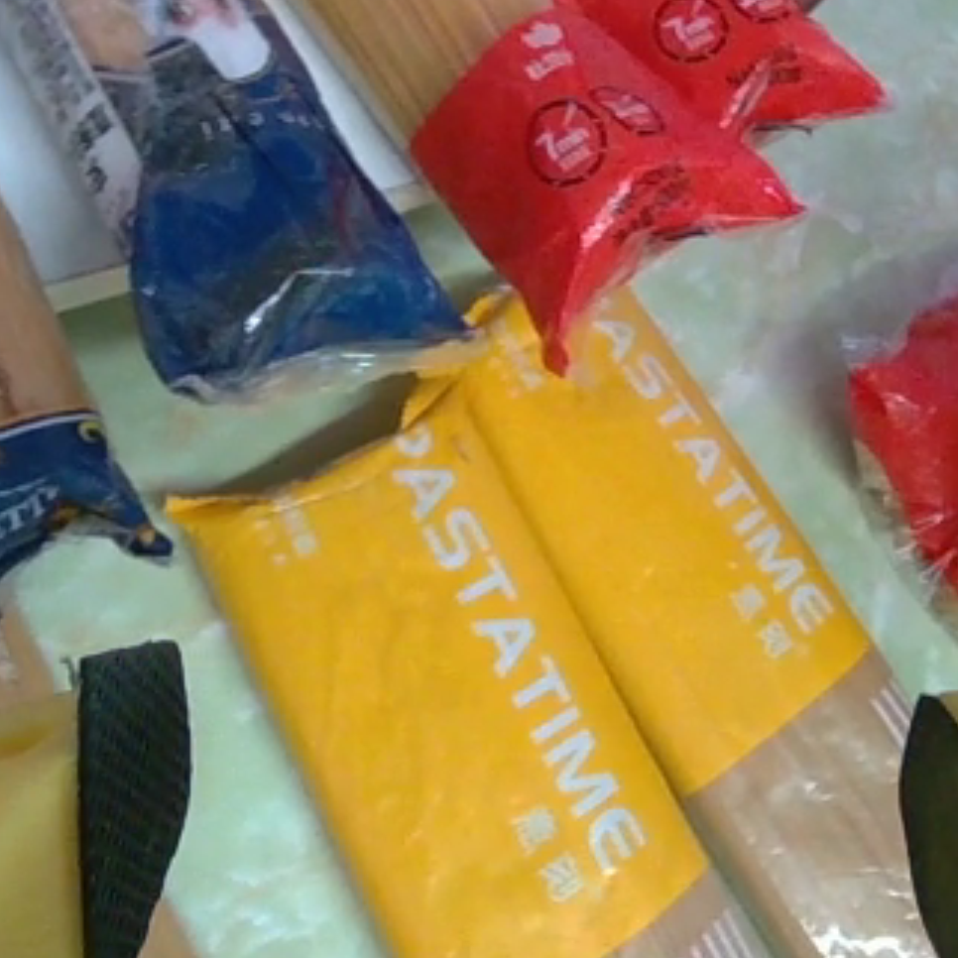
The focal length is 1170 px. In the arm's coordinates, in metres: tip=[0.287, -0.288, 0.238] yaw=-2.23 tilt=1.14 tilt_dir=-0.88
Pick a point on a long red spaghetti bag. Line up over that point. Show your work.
Long red spaghetti bag: at (560, 147)
Where the gripper would land: (217, 866)
Gap right in the picture ~ 0.053 m
Gap up in the picture ~ 0.160 m
Picture right, in the arm's axes = (cos(yaw), sin(yaw)) = (cos(-2.23), sin(-2.23)) = (-0.612, -0.790)
Picture up, in the arm's axes = (-sin(yaw), cos(yaw)) = (0.790, -0.612)
Move = gap right * picture right + gap up * picture up = 0.053 * (-0.612, -0.790) + 0.160 * (0.790, -0.612) = (0.094, -0.140) m
New position = tip + move = (0.287, -0.288) + (0.094, -0.140) = (0.381, -0.428) m
Length of the move = sqrt(0.094**2 + (-0.140)**2) = 0.169 m
Lined up to begin with (within 0.02 m)? 0.169 >= 0.02, so no
